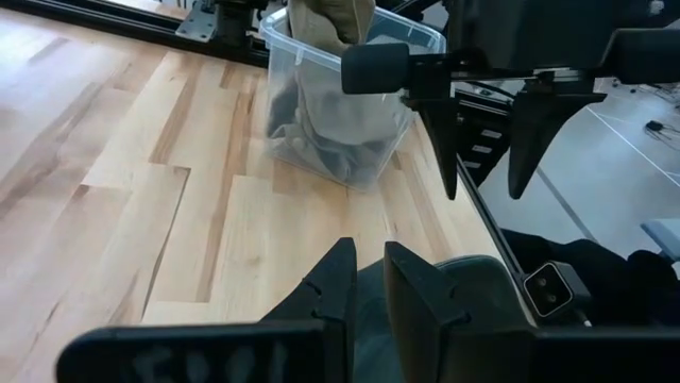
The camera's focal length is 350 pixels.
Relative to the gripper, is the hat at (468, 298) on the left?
Nope
